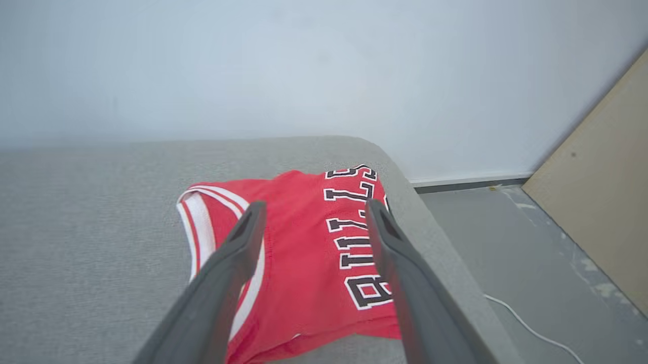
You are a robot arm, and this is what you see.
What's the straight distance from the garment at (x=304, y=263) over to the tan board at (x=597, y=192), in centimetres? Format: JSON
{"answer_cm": 122.3}

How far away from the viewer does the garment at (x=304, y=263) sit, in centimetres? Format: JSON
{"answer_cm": 19.3}

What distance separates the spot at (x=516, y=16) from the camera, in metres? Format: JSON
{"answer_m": 0.501}

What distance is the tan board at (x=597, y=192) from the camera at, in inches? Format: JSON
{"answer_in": 34.0}

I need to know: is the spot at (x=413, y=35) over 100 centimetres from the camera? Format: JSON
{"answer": false}

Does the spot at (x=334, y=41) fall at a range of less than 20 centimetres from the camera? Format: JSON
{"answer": false}

